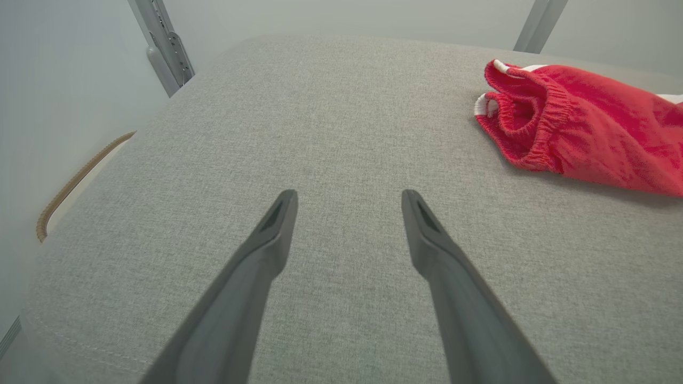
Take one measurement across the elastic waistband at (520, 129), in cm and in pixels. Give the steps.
Physical span ~ 7.4 cm
Endpoints: (511, 162), (536, 73)
Span in pixels = sqrt((536 - 511)**2 + (162 - 73)**2) = 92 px
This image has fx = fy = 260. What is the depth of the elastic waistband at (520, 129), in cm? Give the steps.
Distance from the camera = focal length * physical span / span in pixels = 260 * 7.4 / 92 = 20.9 cm
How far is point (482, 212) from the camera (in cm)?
19.9
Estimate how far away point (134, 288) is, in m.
0.173
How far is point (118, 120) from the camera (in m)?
0.582
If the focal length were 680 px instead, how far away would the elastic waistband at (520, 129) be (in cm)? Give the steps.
Distance from the camera = focal length * physical span / span in pixels = 680 * 7.4 / 92 = 54.7 cm
